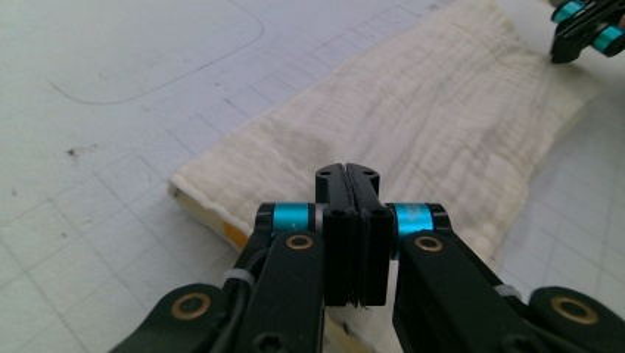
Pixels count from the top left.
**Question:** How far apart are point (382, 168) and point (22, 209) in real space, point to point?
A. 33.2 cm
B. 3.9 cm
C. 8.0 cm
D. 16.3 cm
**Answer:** D.

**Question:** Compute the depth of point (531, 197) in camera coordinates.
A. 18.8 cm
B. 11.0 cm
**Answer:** A.

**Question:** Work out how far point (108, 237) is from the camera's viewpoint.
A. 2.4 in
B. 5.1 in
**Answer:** B.

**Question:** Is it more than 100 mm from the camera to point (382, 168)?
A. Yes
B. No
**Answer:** A.

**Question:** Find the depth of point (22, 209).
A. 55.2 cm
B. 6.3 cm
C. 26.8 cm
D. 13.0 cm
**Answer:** D.

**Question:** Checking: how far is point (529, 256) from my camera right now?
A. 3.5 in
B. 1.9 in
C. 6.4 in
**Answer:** C.

